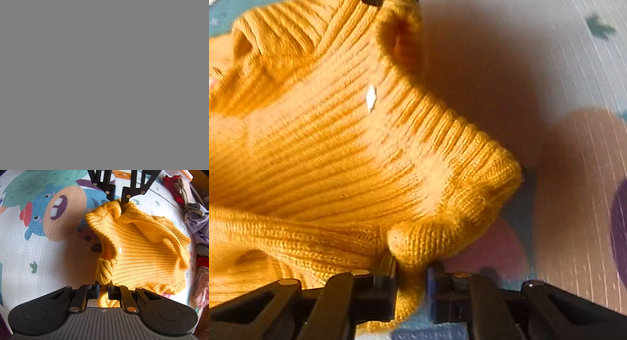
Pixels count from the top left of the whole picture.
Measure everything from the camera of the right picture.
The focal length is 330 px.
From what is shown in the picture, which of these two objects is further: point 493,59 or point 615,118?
point 493,59

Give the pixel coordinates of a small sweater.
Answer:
(329, 143)

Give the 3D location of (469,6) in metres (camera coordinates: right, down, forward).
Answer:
(0.042, -0.131, 0.240)

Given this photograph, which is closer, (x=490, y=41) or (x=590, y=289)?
(x=590, y=289)

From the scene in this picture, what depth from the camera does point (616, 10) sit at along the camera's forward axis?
0.200 meters

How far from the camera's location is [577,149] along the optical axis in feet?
0.627

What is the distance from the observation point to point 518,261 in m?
0.186

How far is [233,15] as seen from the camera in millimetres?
351

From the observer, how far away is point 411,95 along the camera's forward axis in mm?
156

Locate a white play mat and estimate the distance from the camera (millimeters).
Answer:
[564,42], 208 millimeters

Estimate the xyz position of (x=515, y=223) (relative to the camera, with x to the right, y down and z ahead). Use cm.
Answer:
(5.9, 3.2, 19.2)

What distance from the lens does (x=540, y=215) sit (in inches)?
7.44

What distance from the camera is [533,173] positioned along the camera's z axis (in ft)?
0.644

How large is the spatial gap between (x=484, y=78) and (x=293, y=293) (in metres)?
0.187

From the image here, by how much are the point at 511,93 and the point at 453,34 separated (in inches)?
2.70

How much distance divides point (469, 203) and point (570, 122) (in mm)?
107

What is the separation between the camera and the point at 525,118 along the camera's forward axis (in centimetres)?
20.5
